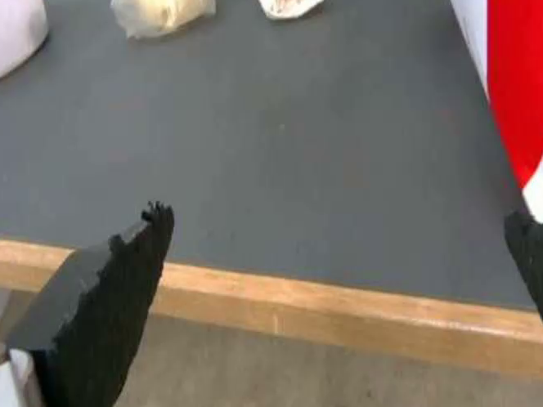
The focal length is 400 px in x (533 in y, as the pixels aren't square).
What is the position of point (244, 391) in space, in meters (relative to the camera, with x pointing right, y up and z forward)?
(-0.067, -0.362, 1.018)

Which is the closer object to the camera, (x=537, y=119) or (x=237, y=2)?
(x=537, y=119)

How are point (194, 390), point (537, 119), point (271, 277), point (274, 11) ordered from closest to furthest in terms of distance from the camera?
1. point (537, 119)
2. point (271, 277)
3. point (274, 11)
4. point (194, 390)

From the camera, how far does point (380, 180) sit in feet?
0.802

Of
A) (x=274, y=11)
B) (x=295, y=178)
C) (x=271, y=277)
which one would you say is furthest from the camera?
(x=274, y=11)

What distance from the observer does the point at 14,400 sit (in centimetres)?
6.5

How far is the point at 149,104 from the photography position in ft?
1.140

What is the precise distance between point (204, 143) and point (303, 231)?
0.108 meters

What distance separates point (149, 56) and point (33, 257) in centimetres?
19.9

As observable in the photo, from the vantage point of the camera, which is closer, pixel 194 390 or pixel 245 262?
pixel 245 262

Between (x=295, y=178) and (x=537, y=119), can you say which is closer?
(x=537, y=119)

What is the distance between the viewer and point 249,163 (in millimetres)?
277

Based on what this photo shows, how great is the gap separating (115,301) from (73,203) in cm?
21.4

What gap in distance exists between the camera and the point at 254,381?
1.030 m

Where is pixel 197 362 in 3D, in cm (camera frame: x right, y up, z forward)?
(-20.0, -32.6, 109.8)

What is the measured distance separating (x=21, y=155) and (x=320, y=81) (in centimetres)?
24.0

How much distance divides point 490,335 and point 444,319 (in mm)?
21

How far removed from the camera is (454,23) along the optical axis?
0.351 meters

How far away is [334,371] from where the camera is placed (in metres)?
1.007

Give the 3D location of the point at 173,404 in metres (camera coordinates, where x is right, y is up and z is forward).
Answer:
(-0.249, -0.388, 1.034)

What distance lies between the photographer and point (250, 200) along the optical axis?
25.4 centimetres

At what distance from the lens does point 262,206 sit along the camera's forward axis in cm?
24.9

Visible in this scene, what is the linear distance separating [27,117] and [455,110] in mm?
355
